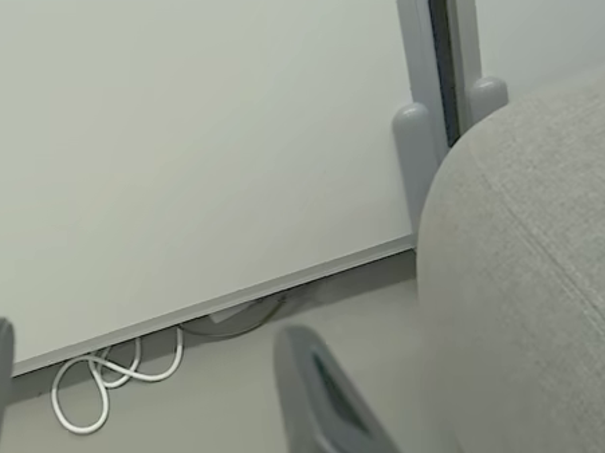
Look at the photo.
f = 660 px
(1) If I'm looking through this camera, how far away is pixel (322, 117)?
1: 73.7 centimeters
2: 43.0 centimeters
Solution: 1
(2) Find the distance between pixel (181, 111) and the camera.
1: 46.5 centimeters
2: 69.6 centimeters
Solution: 2
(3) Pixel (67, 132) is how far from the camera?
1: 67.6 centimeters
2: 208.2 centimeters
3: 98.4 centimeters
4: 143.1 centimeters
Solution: 1
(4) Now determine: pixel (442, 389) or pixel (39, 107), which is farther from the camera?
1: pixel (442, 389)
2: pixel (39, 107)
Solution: 2
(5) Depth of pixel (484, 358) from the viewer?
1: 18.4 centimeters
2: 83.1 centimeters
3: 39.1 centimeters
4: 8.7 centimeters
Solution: 3
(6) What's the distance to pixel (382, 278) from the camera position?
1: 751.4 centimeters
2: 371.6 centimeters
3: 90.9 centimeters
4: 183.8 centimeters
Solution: 3
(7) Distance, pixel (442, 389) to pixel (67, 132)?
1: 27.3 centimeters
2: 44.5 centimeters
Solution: 2
